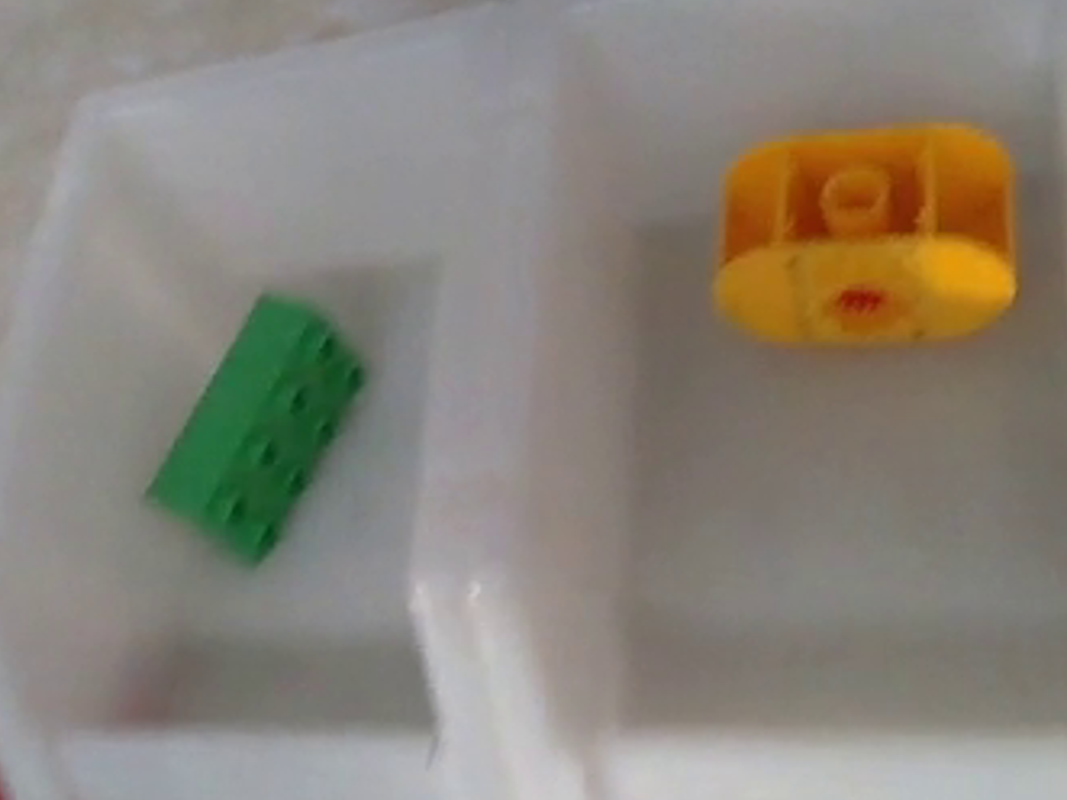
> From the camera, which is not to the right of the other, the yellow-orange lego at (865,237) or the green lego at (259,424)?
The green lego.
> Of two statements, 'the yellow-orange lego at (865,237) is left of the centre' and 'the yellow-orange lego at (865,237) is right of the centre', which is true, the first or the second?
The second.
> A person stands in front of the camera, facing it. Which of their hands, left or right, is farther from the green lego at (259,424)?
Left.
